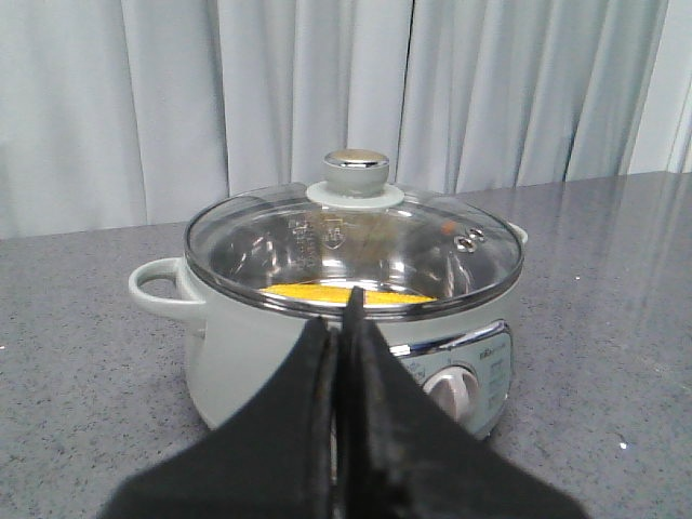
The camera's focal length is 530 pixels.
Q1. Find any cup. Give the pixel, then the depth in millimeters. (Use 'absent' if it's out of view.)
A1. absent

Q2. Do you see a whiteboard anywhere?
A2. No

Q3. What depth does the camera see the chrome knob at (355, 163) at (millimeters)? (Use 'absent' if it's out of view.)
A3. 358 mm

